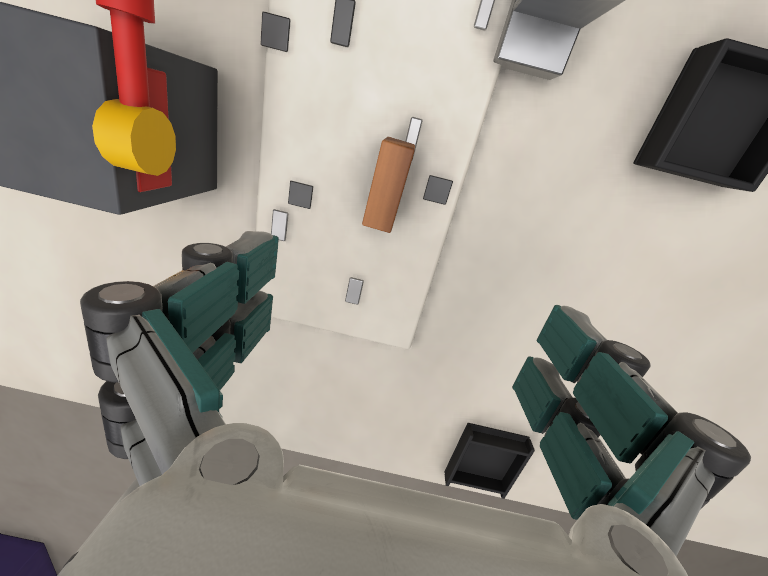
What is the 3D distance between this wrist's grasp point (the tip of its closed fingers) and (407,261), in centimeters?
24.1

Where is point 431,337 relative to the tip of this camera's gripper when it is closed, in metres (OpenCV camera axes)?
(0.055, 0.054, 0.292)

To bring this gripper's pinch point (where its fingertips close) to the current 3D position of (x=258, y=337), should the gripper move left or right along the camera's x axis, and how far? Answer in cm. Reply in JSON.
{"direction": "left", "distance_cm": 6.4}

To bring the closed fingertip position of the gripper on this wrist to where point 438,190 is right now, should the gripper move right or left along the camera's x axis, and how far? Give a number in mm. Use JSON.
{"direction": "right", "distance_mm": 48}

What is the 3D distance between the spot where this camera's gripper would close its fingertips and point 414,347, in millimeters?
310

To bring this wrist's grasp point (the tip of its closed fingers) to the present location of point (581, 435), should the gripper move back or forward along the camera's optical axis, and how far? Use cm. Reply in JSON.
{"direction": "back", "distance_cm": 3.6}

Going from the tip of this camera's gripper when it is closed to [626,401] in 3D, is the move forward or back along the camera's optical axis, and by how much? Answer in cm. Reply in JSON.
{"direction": "back", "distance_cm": 5.5}

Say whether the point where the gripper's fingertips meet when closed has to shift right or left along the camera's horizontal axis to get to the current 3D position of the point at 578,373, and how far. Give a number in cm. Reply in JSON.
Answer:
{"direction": "right", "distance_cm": 6.4}

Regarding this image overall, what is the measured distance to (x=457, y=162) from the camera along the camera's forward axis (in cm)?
33.5

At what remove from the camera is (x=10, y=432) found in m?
1.829

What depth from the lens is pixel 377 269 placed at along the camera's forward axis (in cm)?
39.1

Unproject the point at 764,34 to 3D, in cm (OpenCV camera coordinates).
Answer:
(33.2, -22.1, 28.4)

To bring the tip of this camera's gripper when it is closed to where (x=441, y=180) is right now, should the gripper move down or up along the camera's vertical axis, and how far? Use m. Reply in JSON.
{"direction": "up", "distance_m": 0.126}

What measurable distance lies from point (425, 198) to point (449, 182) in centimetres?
2.9

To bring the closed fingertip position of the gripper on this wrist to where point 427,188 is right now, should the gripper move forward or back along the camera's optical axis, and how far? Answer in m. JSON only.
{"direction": "forward", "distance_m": 0.197}

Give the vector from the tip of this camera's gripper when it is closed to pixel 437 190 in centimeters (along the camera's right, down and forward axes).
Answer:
(4.7, -11.7, 19.7)

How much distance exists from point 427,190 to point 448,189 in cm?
2.2

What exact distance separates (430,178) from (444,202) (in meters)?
0.029

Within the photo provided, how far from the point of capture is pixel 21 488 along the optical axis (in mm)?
2057

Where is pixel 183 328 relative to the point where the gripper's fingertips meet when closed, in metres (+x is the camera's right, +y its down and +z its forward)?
(-0.061, -0.003, -0.064)
